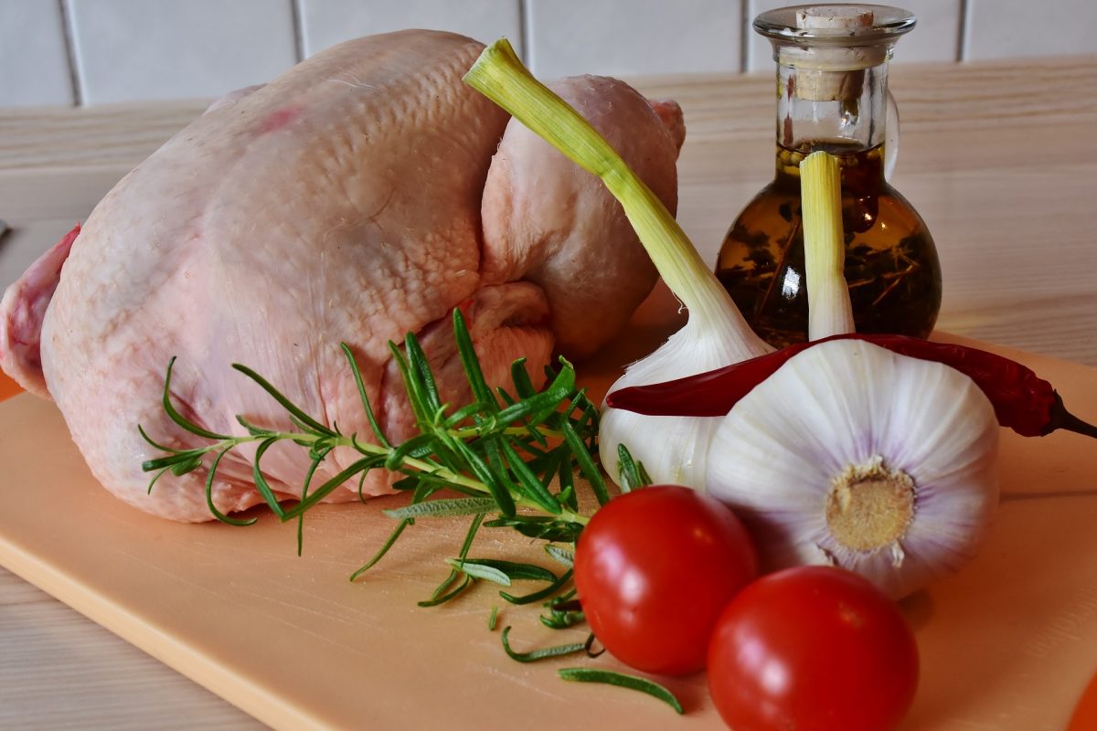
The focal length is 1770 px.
| the golden oil in bottle at (870, 251) span across (cm) | 6.0 |
| the red tomato at (660, 576) - width (cm) | 3.9 |
| shallower of the golden oil in bottle at (870, 251) and the fresh herb bunch at (463, 462) | fresh herb bunch |
| the fresh herb bunch at (463, 462)_width (cm) | 6.8 |
| the cork stopper at (834, 56) - width (cm) | 2.3 |
